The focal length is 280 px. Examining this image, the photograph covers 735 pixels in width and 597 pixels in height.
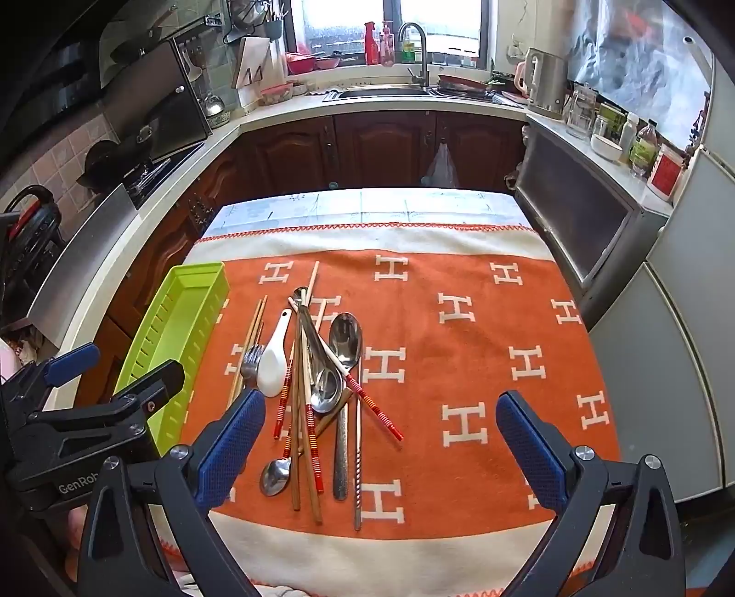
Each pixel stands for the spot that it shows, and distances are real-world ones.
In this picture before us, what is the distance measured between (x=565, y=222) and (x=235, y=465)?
970 mm

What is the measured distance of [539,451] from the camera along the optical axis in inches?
2.75

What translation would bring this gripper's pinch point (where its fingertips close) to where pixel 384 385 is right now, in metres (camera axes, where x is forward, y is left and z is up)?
(0.172, -0.003, -0.040)

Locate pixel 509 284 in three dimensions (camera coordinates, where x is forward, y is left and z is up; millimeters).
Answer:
(381, -189, 46)

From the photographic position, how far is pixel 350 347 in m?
0.314

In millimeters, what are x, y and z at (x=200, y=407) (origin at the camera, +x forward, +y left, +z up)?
(286, 225, -114)

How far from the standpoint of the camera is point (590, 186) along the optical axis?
0.562 meters

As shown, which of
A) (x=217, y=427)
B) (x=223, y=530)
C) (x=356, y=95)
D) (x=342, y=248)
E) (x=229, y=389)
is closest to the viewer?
(x=217, y=427)

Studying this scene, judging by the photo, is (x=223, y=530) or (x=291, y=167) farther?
(x=291, y=167)

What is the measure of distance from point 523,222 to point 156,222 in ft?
2.518

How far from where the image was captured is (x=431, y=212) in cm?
49.6

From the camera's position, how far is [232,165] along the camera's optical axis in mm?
790

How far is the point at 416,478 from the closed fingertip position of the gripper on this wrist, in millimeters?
168

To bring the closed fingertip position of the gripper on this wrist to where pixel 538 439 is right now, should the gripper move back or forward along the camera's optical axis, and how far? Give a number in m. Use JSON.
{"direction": "back", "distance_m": 0.056}

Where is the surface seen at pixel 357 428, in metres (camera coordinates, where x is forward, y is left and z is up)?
(0.272, 0.023, -0.115)

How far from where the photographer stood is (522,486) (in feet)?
0.728

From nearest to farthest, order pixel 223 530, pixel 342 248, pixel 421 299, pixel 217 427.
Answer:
pixel 217 427
pixel 223 530
pixel 421 299
pixel 342 248

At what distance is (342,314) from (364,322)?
35 millimetres

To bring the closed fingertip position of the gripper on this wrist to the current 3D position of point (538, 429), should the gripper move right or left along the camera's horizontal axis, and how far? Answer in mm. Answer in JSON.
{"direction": "right", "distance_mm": 50}

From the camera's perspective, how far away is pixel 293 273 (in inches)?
16.04

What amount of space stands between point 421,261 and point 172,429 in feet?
1.341

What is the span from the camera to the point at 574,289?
0.701 metres

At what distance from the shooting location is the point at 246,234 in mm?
475

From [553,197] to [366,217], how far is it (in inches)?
27.70

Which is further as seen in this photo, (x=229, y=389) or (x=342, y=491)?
(x=229, y=389)

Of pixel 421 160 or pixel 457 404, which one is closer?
pixel 457 404

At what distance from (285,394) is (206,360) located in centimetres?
13.5
